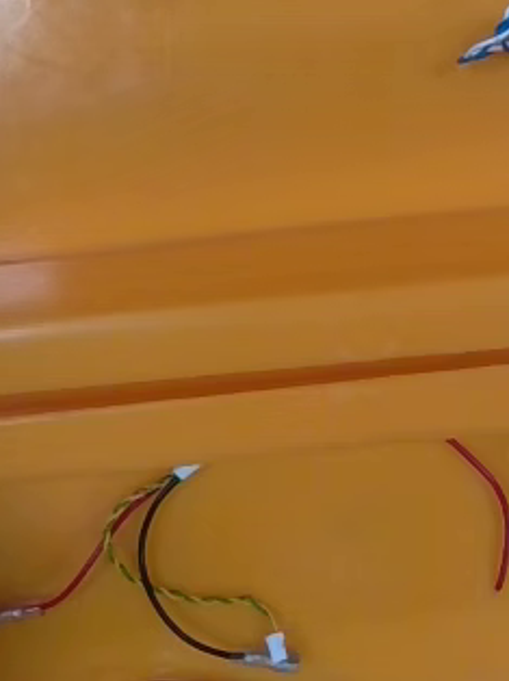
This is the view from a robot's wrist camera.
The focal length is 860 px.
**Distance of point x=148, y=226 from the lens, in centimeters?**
24

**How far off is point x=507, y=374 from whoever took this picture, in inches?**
7

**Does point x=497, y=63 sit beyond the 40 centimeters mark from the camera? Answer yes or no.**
no

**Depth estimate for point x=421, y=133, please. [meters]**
0.22

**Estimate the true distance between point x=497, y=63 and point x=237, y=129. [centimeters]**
7

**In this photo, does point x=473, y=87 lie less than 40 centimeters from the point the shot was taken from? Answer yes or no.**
yes

